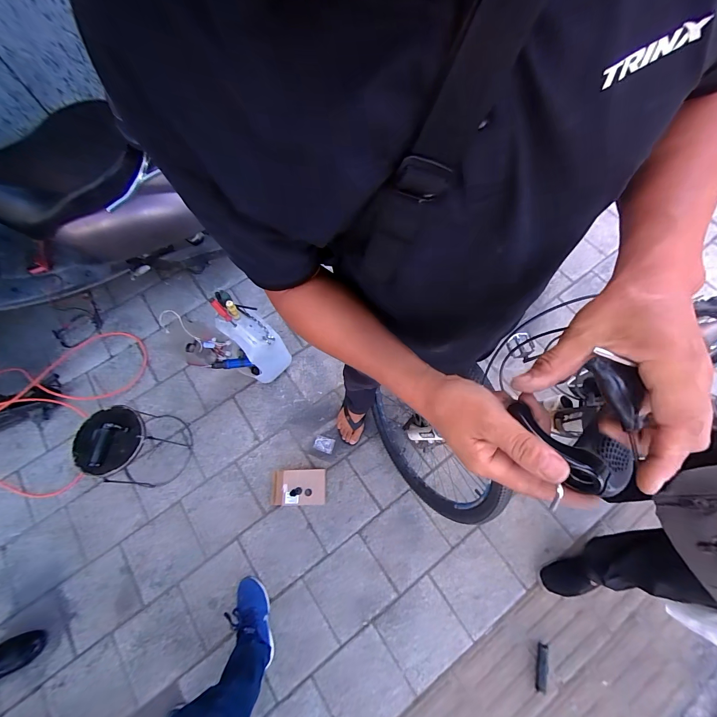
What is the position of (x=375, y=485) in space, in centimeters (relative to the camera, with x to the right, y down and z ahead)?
(6.8, 49.7, 125.3)

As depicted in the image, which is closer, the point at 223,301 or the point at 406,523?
the point at 223,301

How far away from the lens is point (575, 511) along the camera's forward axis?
1200 millimetres

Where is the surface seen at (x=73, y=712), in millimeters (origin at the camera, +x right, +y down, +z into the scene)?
(-884, 1097, 992)

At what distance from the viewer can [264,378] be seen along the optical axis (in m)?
1.31

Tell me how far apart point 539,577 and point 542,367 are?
1.23 metres

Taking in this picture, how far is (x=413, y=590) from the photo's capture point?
1.11m

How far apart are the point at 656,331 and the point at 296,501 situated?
3.935 ft

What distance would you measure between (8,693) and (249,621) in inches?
29.24

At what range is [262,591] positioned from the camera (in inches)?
43.49

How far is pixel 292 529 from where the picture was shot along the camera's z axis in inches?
46.94

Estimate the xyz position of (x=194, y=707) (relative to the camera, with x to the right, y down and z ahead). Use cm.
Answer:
(-37.0, 78.9, 72.4)

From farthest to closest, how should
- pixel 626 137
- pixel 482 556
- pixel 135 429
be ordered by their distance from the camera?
pixel 482 556, pixel 135 429, pixel 626 137

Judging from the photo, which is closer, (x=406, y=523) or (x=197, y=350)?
(x=406, y=523)

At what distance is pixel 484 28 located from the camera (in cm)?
14.6

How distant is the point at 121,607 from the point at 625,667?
1.68 metres

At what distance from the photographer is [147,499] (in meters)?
1.19

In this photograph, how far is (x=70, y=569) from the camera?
110.2 centimetres

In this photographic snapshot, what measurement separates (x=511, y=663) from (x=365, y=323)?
1.32 metres

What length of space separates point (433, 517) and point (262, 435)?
0.74 m

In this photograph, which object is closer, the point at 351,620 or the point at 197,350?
the point at 351,620

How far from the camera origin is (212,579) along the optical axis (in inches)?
44.11

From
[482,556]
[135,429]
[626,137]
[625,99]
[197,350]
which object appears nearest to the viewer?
[625,99]
